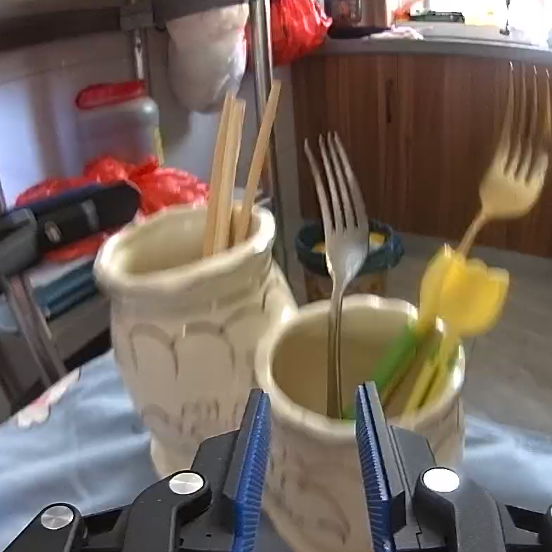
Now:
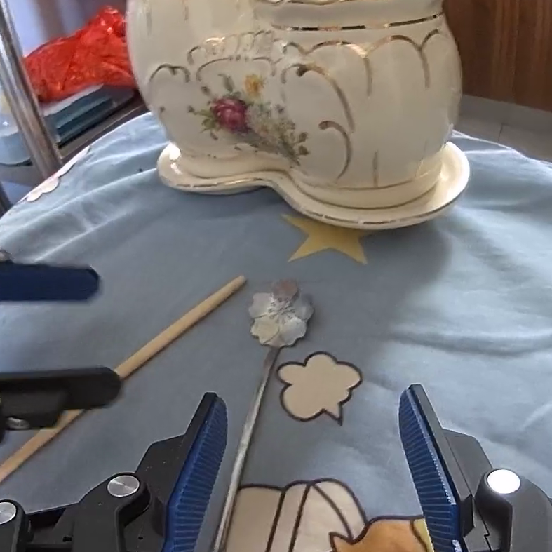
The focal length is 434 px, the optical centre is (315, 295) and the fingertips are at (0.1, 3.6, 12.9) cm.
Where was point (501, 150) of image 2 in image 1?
[497, 445]
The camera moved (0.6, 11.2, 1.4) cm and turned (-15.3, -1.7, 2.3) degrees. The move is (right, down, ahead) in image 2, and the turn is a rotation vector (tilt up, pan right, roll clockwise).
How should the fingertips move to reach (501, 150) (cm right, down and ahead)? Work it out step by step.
Match in image 1: (497, 445)
Lens distortion: too large to triangulate
Depth ≈ 24.0 cm
Right of the camera ≈ 11.5 cm
Down from the camera ≈ -9.0 cm
From the fingertips = (right, down, depth) - fingertips = (11.5, -9.0, 24.0) - (0.1, 3.6, 12.9) = (11.4, -12.6, 11.1) cm
Between the fingers? no
